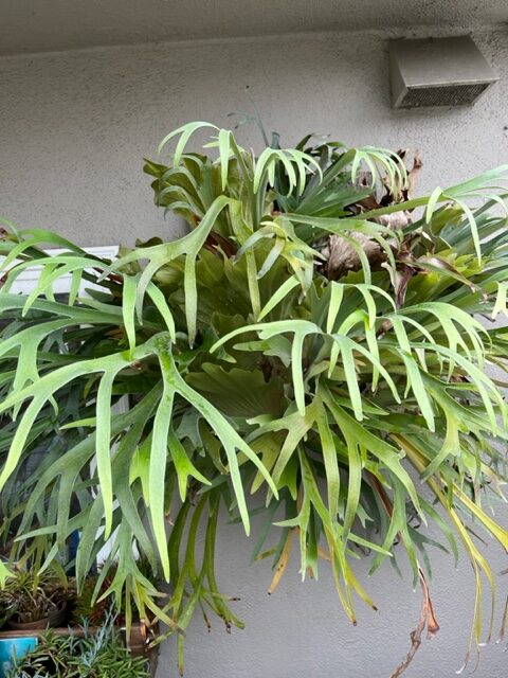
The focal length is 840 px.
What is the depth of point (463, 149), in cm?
220.4
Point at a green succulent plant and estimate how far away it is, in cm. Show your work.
Location: (80, 657)
Edges: (13, 661), (145, 659)
Span in pixels = √((145 − 13)² + (661 − 659)²) = 132 px
Actual span ≈ 28.2 cm
Depth = focal length × actual span / span in pixels = 840 × 28.2 / 132 = 179.5 cm
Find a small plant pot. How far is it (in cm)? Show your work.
Location: (42, 622)
Edges: (10, 628), (66, 613)
Span in pixels = √((66 − 10)² + (628 − 613)²) = 58 px
Actual span ≈ 13.3 cm
Depth = focal length × actual span / span in pixels = 840 × 13.3 / 58 = 192.6 cm
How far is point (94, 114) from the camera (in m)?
2.223
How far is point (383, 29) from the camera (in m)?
2.215
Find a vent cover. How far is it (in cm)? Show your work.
Location: (437, 72)
Edges: (391, 73), (493, 72)
Span in pixels = √((493 − 391)² + (73 − 72)²) = 102 px
Actual span ≈ 26.0 cm
Depth = focal length × actual span / span in pixels = 840 × 26.0 / 102 = 214.1 cm
